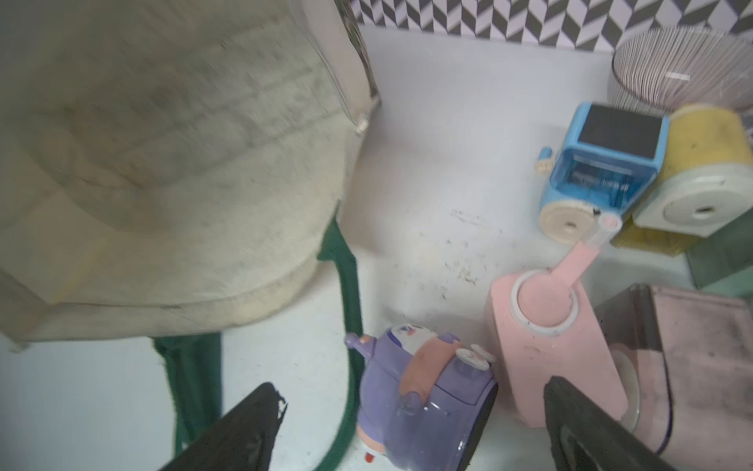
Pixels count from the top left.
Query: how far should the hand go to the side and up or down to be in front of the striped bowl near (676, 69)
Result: You'd go 0.282 m to the right and 0.112 m up.
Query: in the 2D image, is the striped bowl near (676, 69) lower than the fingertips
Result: No.
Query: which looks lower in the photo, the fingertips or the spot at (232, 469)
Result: In the photo, the spot at (232, 469) appears lower than the fingertips.
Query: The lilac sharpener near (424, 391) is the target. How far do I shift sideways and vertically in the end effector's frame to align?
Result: The in-plane displacement from the gripper axis to the lilac sharpener near (424, 391) amounts to 0.015 m to the right and 0.032 m down.
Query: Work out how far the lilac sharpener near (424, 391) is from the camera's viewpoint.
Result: Roughly 0.129 m from the viewpoint.
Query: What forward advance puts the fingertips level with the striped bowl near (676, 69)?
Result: The striped bowl near (676, 69) is 0.242 m ahead.
